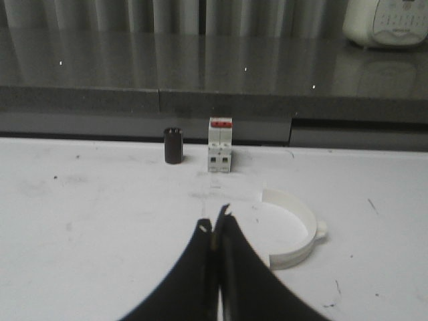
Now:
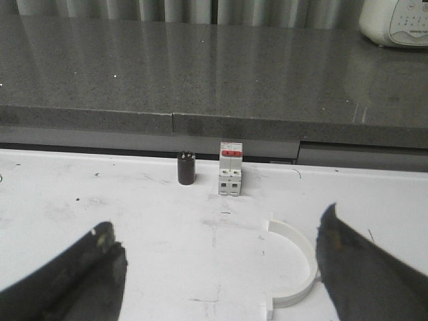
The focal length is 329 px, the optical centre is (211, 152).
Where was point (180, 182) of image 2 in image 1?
[167, 161]
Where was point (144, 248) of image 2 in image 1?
[126, 218]
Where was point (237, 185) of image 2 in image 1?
[228, 160]
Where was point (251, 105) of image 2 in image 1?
[240, 86]
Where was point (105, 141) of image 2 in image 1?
[88, 125]
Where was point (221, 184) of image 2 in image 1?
[210, 160]
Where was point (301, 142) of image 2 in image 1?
[293, 120]
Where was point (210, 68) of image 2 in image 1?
[199, 61]
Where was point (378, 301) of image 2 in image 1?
on the gripper
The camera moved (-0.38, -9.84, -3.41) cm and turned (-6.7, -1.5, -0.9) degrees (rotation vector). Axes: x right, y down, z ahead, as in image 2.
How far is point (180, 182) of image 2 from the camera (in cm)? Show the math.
Match in image 1: (167, 161)
Lens distortion: small
With the camera's turn undone = (167, 161) rotated by (6.7, 1.5, 0.9) degrees = (176, 122)
Parallax in y = 122 - 182 = -60 px
Pixels from centre = 122 - 152 = -30 px
Depth = (focal length × move down - pixels from centre × move ahead) / parallax = (329 × (-9.84) - (-30) × (-3.41)) / (-60) = (-3237.36 - 102.3) / (-60) = -3339.66 / (-60) = 55.7 cm
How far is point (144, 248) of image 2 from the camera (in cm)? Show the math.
Match in image 1: (126, 218)
Lens distortion: small
With the camera's turn undone = (126, 218) rotated by (6.7, 1.5, 0.9) degrees = (136, 177)
Parallax in y = 177 - 248 = -71 px
Pixels from centre = 177 - 152 = 25 px
Depth = (focal length × move down - pixels from centre × move ahead) / parallax = (329 × (-9.84) - 25 × (-3.41)) / (-71) = (-3237.36 - (-85.25)) / (-71) = -3152.11 / (-71) = 44.4 cm
